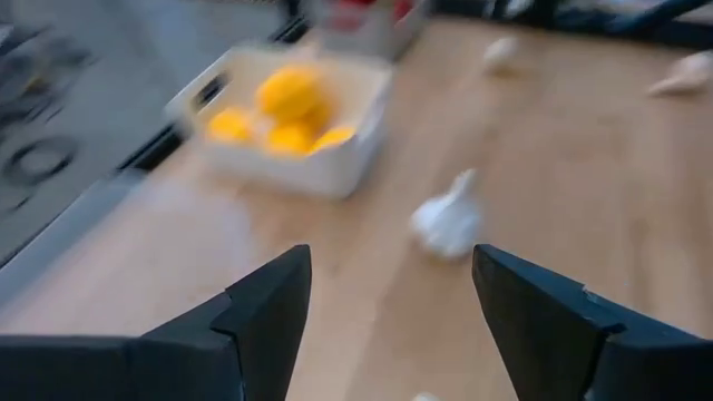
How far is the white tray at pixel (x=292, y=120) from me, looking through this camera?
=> Close to 0.369 m.
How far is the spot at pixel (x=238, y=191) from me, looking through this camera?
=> Close to 0.384 m.
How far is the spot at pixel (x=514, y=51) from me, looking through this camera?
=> Close to 0.493 m.
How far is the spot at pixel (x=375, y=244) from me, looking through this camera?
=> Close to 0.332 m.
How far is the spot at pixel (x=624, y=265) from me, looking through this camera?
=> Close to 0.306 m.
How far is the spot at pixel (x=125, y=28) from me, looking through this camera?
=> Close to 2.607 m.
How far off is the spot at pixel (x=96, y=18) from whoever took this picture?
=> Roughly 2.719 m.
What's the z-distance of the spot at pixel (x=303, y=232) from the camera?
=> 0.345 m.
